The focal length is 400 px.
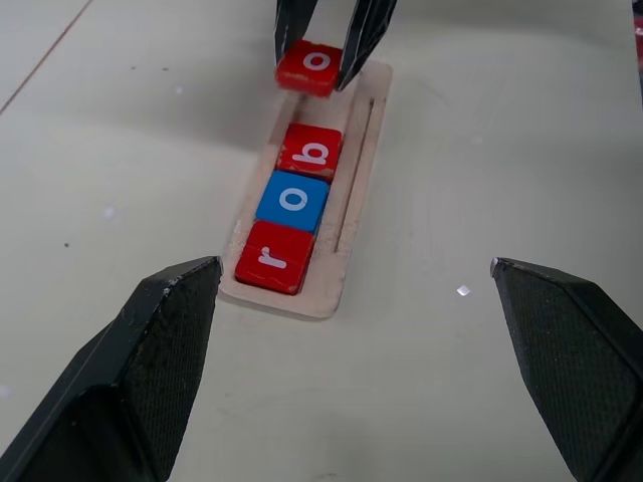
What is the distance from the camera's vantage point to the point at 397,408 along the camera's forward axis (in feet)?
0.537

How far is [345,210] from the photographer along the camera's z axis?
0.204 metres

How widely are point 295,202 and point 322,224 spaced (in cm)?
1.7

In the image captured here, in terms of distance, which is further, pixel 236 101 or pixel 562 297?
pixel 236 101

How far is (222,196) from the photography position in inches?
8.22

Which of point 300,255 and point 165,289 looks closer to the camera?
point 165,289

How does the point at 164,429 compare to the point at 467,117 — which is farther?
the point at 467,117

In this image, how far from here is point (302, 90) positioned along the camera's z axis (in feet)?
0.660

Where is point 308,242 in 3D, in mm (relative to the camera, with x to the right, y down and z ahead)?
(-6, -1, 192)

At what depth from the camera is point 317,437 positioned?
15.9 centimetres

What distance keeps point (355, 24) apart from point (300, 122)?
0.060m

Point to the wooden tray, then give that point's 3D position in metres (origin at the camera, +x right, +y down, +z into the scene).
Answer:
(354, 151), at (0.019, -0.052, 0.221)

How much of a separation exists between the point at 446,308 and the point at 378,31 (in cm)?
13.8

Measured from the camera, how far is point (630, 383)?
0.191ft

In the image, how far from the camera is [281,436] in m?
0.159

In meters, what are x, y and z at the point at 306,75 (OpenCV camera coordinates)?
(-0.007, -0.084, 0.197)

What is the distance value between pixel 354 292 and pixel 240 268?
0.179 feet

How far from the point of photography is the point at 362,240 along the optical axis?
19.9 centimetres
